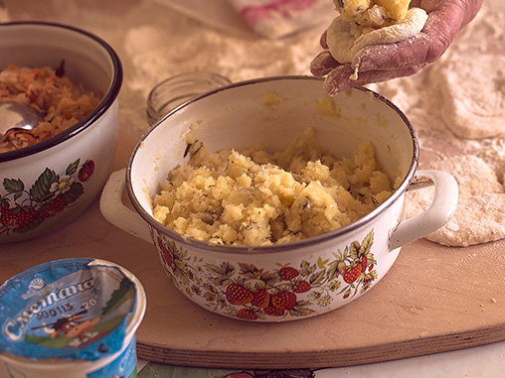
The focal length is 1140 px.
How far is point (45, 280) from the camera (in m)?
0.705
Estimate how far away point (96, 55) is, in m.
0.872
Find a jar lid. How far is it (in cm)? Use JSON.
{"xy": [64, 312], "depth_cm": 69.3}
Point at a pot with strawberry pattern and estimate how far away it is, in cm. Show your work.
Location: (292, 261)
Edges: (101, 210), (456, 187)
Span in pixels = √((456 - 101)² + (210 - 187)²) = 356 px
Physical span ≈ 23.8 cm
Distance = focal length × physical span / span in pixels = 1140 × 23.8 / 356 = 76.2 cm
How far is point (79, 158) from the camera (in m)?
0.800
